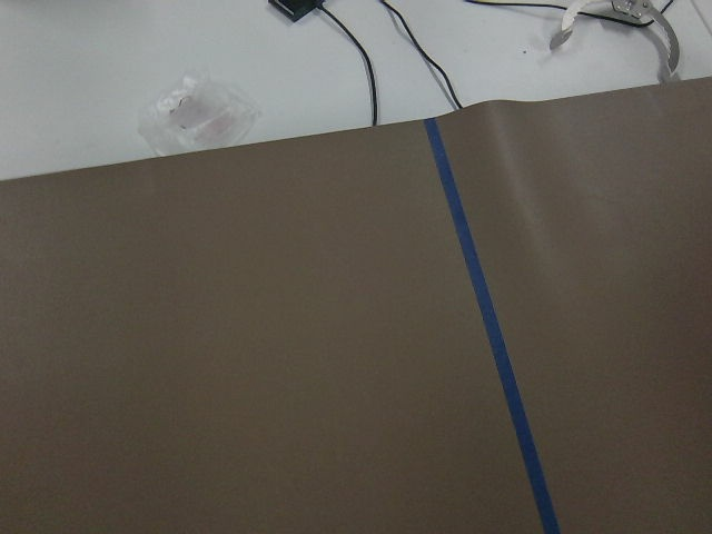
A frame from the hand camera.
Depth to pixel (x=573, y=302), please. approx. 36.4 cm
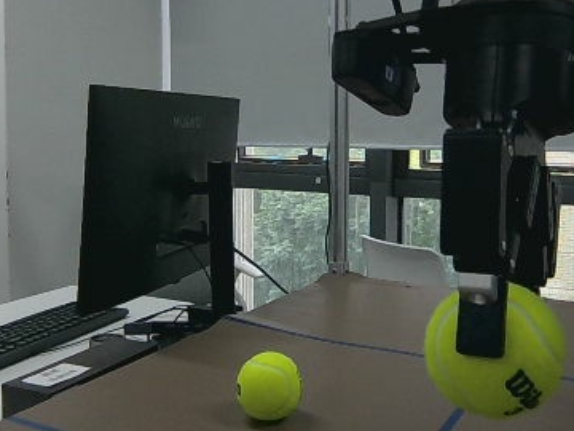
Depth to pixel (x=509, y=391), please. approx. 36.1 cm
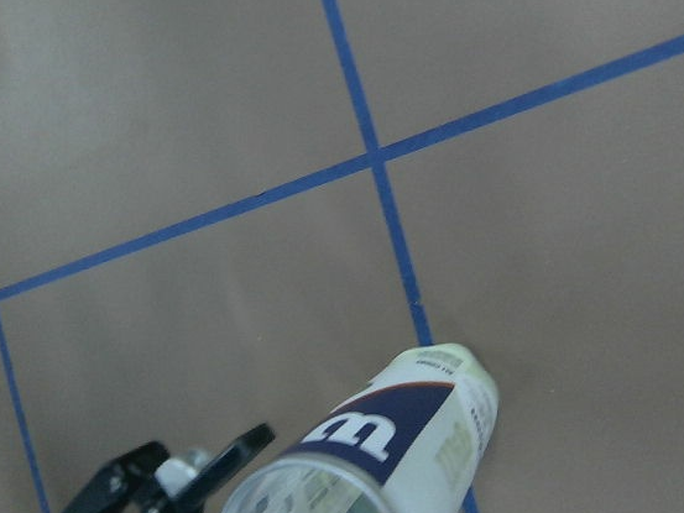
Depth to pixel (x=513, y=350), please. approx. 36.2 cm
